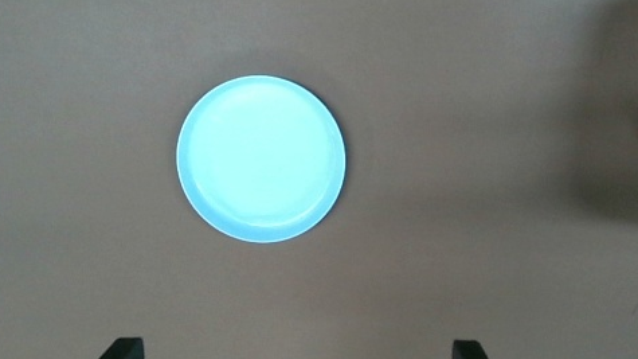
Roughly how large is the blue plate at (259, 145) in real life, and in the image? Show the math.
Real size ≈ 18.7 cm
Edge pixels: (261, 75), (261, 242)
Size in pixels = 242 - 75 = 167 px
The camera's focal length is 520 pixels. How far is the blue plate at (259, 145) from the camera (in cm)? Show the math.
Depth = focal length * real size / size in pixels = 520 * 18.7 / 167 = 58.2 cm
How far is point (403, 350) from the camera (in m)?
0.633
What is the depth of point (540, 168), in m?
0.584
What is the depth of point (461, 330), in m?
0.626
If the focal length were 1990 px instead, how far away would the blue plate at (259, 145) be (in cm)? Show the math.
Depth = focal length * real size / size in pixels = 1990 * 18.7 / 167 = 222.8 cm
